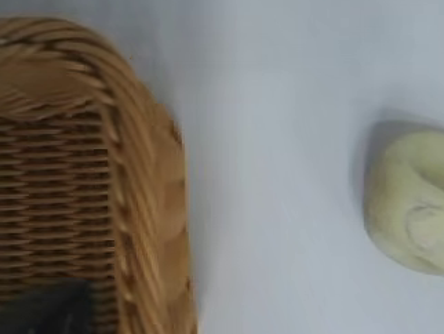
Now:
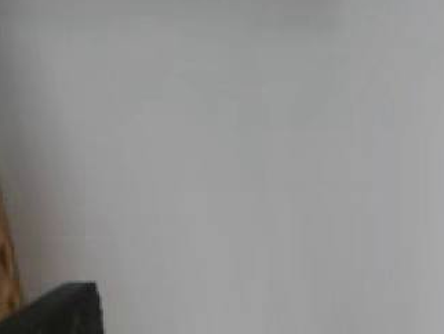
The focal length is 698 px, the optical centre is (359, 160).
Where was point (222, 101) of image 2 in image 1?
[380, 15]
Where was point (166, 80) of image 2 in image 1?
out of view
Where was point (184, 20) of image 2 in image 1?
out of view
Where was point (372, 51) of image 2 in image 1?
out of view
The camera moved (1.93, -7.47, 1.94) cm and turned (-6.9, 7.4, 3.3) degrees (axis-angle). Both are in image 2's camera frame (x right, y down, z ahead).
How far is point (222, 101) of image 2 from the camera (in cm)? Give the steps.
Match in image 1: (380, 15)
Lens distortion: small
With the camera's turn undone = (380, 15) rotated by (6.9, -7.4, -3.3) degrees = (278, -75)
Disparity in y = -75 - 101 = -176 px
Pixels from centre = -75 - 160 = -235 px
Depth = (focal length × move down - pixels from centre × move ahead) / disparity = (698 × (-7.47) - (-235) × 1.94) / (-176) = (-5214.06 - (-455.9)) / (-176) = -4758.16 / (-176) = 27.0 cm
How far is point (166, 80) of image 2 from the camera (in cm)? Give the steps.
Match in image 1: out of view, so can't triangulate
Estimated depth ≈ 27.0 cm
